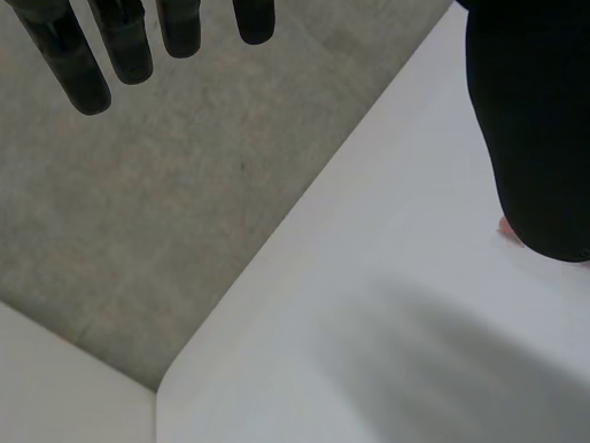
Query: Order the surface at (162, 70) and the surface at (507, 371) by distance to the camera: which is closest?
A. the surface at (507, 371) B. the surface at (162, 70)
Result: A. the surface at (507, 371)
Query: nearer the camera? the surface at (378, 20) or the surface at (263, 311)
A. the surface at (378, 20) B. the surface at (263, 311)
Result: B. the surface at (263, 311)
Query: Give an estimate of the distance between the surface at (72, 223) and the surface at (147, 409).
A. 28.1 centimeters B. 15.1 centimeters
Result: A. 28.1 centimeters
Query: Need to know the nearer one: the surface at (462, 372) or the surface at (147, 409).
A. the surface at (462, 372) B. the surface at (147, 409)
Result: A. the surface at (462, 372)
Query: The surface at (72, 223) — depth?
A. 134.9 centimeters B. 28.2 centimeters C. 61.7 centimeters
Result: C. 61.7 centimeters
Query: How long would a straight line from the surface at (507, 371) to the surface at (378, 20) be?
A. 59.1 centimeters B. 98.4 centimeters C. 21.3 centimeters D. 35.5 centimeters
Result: A. 59.1 centimeters
